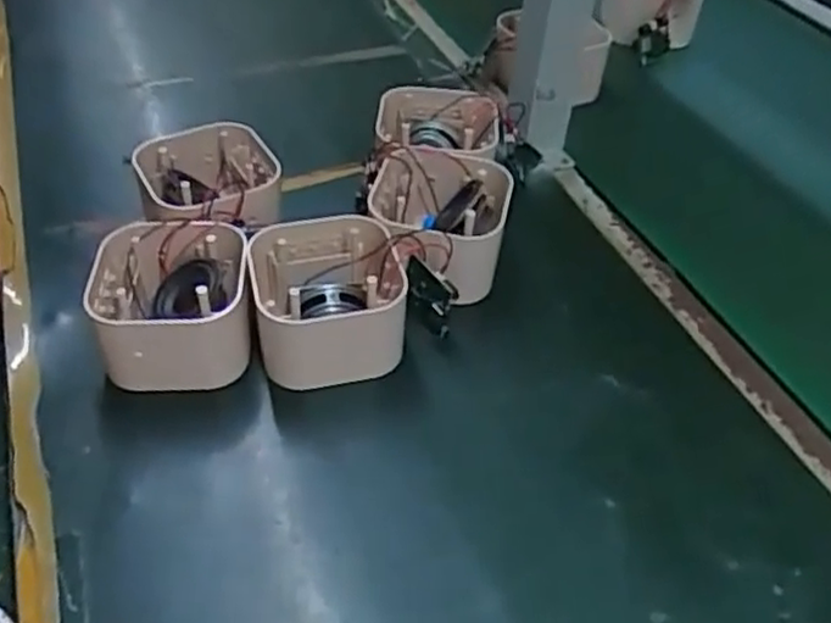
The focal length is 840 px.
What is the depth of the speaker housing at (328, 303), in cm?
51.2
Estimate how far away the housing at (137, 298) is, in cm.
50.9
